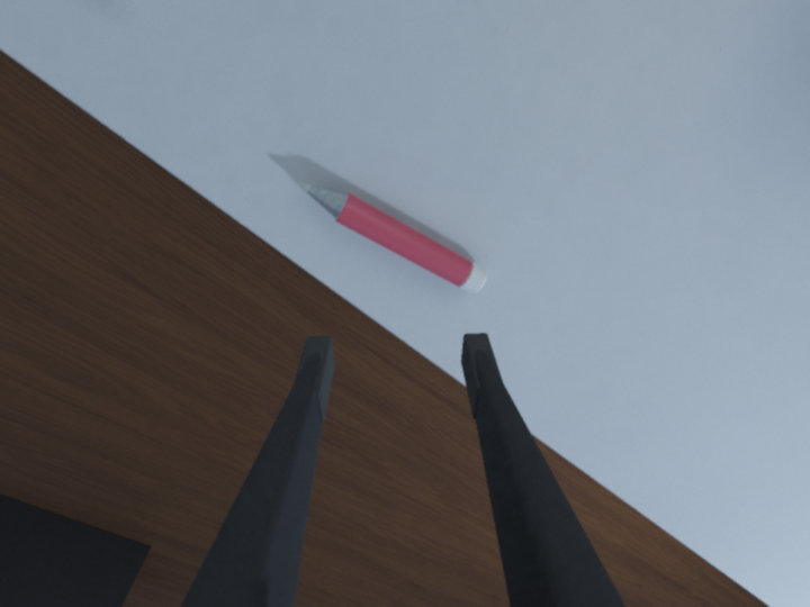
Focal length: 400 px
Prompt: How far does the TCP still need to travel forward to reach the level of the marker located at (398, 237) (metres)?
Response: 0.061

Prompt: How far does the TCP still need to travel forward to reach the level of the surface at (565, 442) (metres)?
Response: 0.073

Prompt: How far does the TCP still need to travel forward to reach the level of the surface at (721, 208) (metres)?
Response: 0.071

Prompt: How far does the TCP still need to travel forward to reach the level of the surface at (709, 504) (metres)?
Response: 0.071

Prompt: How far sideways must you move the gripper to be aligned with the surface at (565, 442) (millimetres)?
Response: right 119

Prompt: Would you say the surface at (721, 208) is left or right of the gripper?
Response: right

